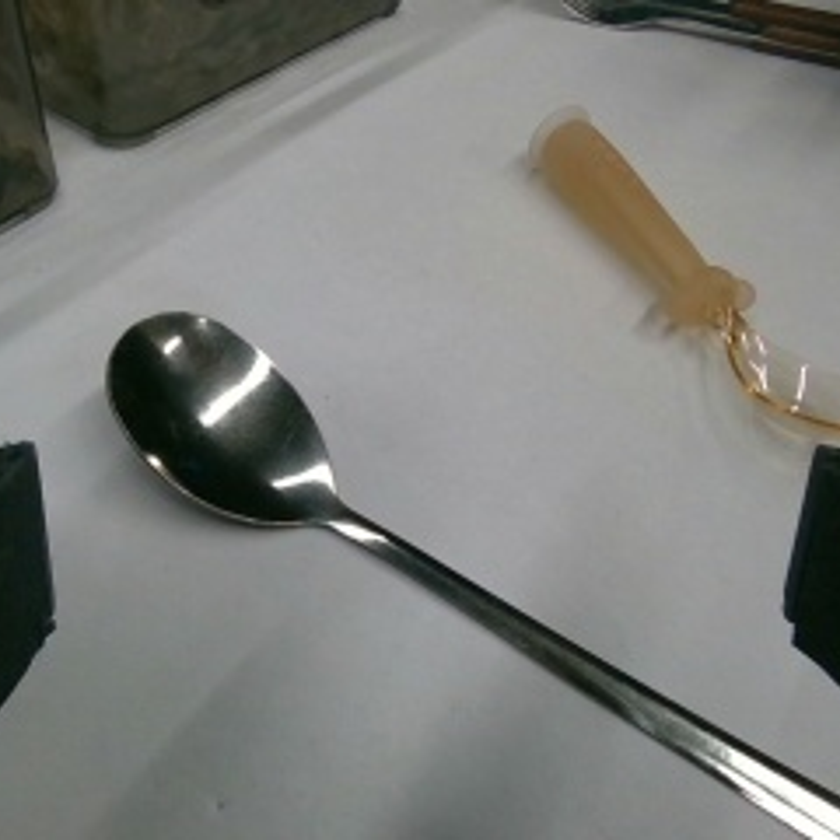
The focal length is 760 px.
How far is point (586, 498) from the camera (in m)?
0.161
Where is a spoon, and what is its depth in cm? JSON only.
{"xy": [806, 393], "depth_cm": 18.8}
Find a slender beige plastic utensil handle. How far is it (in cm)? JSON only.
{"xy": [579, 162], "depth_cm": 22.2}
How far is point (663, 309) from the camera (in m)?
0.202
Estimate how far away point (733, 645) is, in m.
0.143
